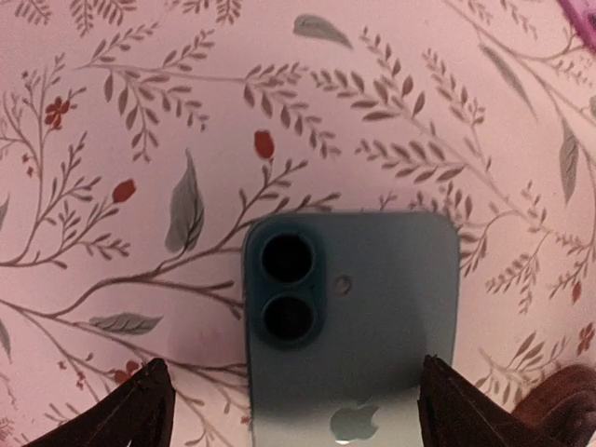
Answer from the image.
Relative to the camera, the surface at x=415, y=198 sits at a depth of 0.102 meters.
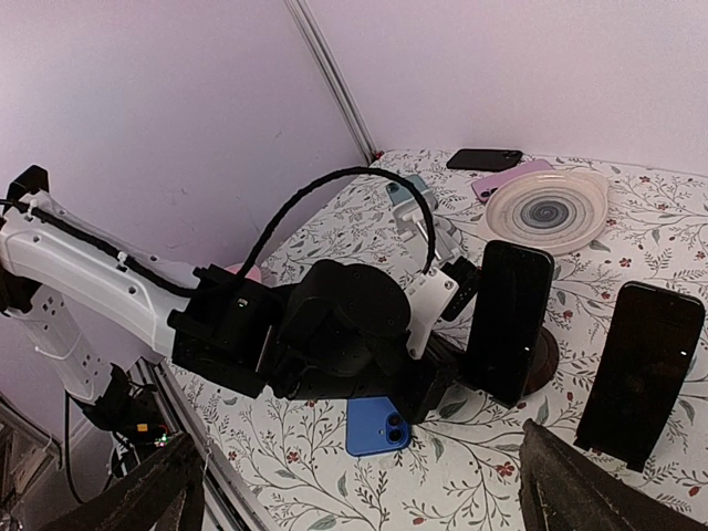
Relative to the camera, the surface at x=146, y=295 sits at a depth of 0.237 meters.
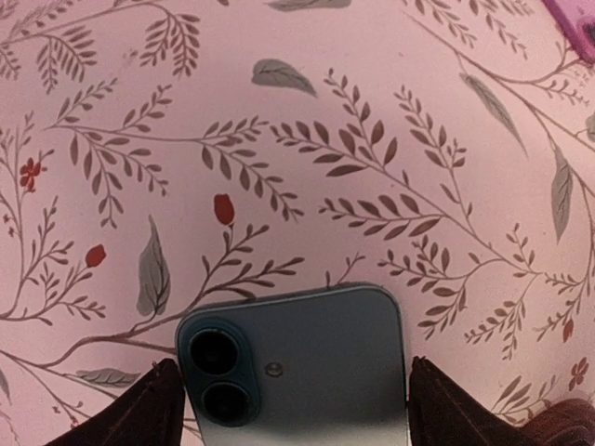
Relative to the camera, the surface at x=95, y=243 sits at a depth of 0.096 meters.
